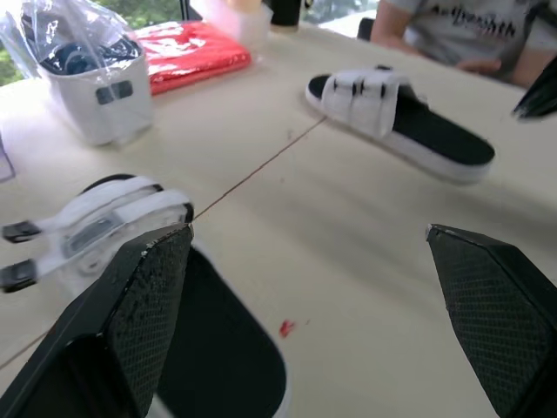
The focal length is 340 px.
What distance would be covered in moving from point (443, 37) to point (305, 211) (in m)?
0.793

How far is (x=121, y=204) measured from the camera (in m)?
0.223

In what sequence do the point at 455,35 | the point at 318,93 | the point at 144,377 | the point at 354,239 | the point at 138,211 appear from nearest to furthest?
the point at 144,377 < the point at 138,211 < the point at 354,239 < the point at 318,93 < the point at 455,35

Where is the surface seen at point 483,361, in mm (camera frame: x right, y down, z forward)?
(44, 33, 75)

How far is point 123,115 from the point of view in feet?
1.266

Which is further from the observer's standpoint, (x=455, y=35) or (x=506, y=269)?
(x=455, y=35)

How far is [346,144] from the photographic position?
433 mm

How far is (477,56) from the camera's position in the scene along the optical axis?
0.873 metres

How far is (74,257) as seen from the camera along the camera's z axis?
20.4 cm

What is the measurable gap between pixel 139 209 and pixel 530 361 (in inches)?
8.44

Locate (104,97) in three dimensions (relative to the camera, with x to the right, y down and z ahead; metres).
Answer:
(-0.187, -0.119, 0.357)

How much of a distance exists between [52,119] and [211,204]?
0.261m

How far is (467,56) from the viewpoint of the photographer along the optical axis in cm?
87.6

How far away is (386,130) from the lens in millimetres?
412

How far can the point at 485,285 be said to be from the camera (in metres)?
0.075

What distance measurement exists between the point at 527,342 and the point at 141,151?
40.9 centimetres

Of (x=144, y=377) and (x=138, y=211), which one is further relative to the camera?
(x=138, y=211)

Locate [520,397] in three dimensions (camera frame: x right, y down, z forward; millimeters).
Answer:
(44, 35, 63)

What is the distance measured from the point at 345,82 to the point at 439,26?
0.632 metres

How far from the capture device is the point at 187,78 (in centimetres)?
49.3

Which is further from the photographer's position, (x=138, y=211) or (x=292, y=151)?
(x=292, y=151)

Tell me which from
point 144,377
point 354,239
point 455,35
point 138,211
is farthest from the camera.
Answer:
point 455,35

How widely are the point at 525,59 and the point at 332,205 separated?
0.786m
